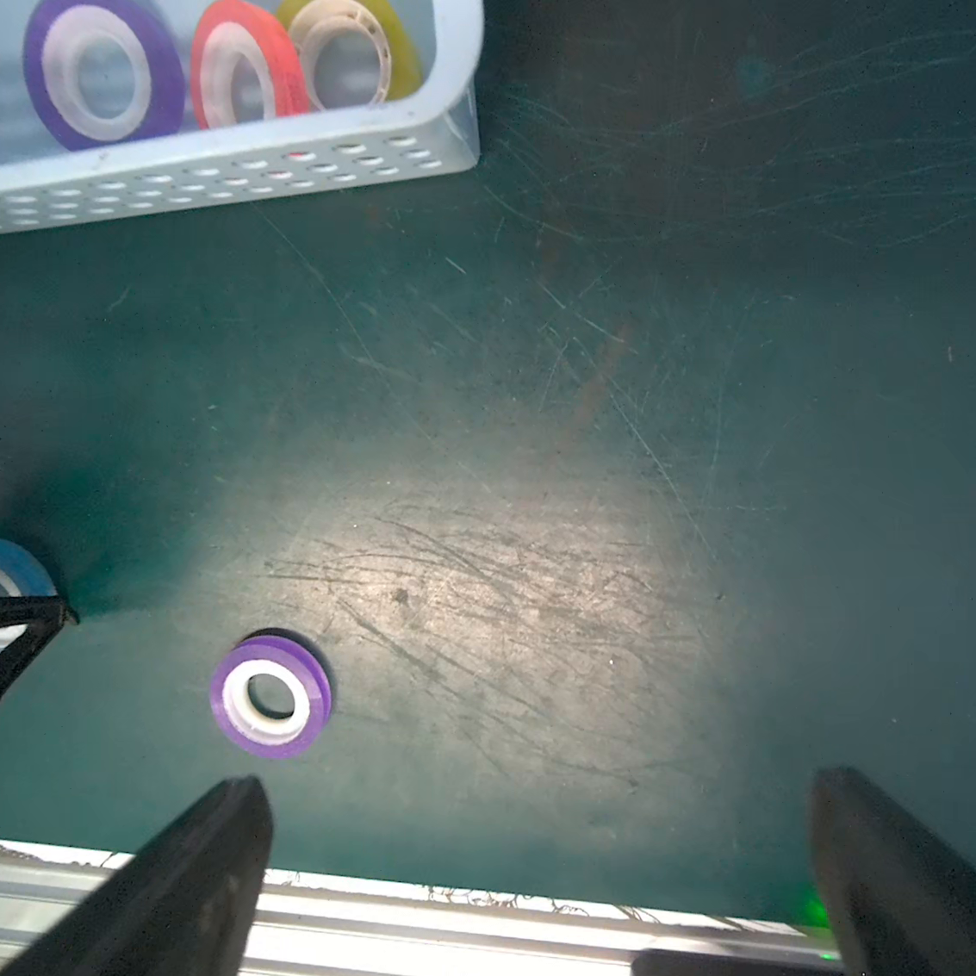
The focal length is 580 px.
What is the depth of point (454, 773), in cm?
26.8
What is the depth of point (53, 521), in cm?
25.5
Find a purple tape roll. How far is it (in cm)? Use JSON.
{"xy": [272, 737], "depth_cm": 26.5}
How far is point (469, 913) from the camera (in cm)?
28.5
